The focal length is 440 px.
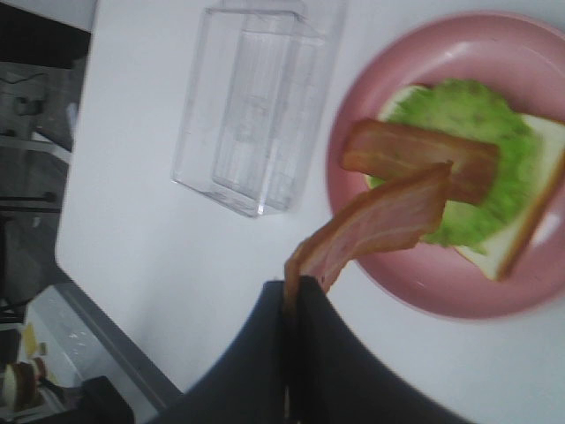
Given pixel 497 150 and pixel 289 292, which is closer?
pixel 289 292

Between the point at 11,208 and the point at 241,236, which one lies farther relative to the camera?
the point at 11,208

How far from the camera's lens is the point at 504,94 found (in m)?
0.310

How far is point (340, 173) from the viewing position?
0.372 metres

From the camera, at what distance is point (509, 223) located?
11.21 inches

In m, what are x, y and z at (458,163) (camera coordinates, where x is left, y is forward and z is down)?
(-0.119, 0.302, -0.022)

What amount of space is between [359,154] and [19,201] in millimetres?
2853

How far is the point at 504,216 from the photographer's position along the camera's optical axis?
28.6 centimetres

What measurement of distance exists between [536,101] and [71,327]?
1.257 m

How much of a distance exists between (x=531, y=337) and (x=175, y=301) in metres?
0.386

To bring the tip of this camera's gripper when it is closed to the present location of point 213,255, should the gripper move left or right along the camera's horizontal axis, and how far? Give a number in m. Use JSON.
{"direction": "left", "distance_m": 0.080}

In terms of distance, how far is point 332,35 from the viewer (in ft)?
1.353

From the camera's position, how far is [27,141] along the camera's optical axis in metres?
2.622

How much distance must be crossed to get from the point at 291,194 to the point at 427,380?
19.7 cm

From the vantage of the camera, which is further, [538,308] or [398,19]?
[398,19]

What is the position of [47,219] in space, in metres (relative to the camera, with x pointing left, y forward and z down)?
(1.332, 2.517, 0.131)

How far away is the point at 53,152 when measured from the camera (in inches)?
100.98

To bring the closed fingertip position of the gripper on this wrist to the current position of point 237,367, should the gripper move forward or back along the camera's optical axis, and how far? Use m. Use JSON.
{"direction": "back", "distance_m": 0.044}

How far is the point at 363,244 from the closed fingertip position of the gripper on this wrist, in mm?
63

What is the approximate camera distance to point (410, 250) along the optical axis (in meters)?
0.346

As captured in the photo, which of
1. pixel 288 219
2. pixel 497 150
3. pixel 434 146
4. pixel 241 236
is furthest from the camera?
pixel 241 236

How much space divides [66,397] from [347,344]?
122.7 cm

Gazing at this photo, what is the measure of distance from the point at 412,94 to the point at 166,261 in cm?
36.8

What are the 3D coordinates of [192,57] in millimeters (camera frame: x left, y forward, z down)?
(112, 550, -171)

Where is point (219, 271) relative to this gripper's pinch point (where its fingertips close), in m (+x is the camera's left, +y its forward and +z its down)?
(0.071, 0.373, 0.053)

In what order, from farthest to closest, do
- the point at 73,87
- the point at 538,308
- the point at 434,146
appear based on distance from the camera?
the point at 73,87 > the point at 434,146 > the point at 538,308

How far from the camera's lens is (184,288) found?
53.1cm
